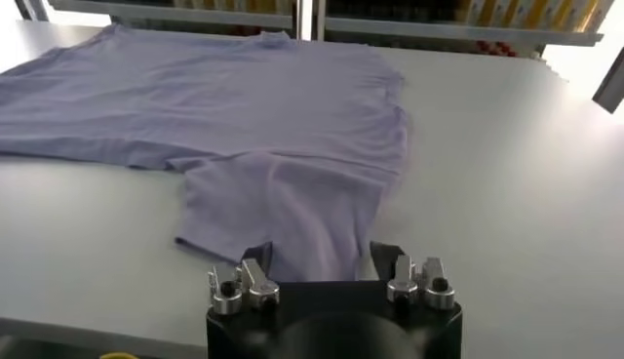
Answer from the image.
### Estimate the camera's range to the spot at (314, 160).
33.3 cm

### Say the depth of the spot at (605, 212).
29.3 cm

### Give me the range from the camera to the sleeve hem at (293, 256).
23.7 cm

